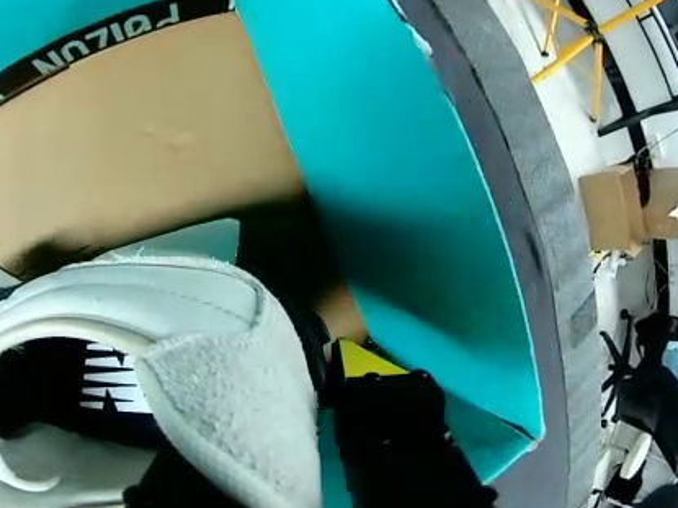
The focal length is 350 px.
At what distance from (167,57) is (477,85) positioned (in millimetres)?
274

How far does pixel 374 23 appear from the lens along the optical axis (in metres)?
0.09

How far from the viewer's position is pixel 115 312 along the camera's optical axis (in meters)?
0.07

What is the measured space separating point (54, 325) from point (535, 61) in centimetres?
195.8

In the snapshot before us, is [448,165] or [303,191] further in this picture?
[303,191]

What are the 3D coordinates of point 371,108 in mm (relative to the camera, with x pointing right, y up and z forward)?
(12, 52, 116)

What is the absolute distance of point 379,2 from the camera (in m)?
0.08

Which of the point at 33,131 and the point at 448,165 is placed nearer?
the point at 448,165

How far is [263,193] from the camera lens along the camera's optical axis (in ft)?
0.70

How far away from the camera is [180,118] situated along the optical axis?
0.645 feet

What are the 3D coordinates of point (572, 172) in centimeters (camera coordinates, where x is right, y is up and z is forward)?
(119.3, 36.9, 141.1)

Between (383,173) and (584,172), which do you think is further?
(584,172)

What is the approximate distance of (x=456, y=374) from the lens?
0.14 m

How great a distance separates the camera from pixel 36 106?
160mm

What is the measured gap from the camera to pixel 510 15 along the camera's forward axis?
1.32 metres

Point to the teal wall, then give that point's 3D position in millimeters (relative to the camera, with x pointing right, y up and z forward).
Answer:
[402,155], at (22, 33, 113)

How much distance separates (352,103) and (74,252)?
19.7 cm

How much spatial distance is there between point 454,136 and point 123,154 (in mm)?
202
